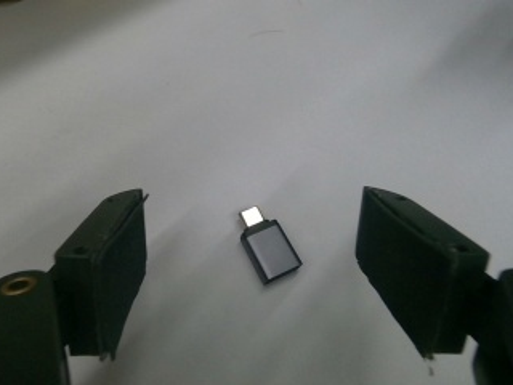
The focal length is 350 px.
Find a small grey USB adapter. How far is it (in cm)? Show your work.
Pixel: (270, 249)
Edges: (248, 208), (283, 275)
Size in pixels = √((283 - 248)² + (275 - 208)²) = 76 px
Real size ≈ 2.7 cm
Depth = focal length · real size / size in pixels = 350 · 2.7 / 76 = 12.4 cm
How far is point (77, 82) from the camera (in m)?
0.15
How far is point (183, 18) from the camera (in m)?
0.18
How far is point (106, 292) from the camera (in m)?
0.07
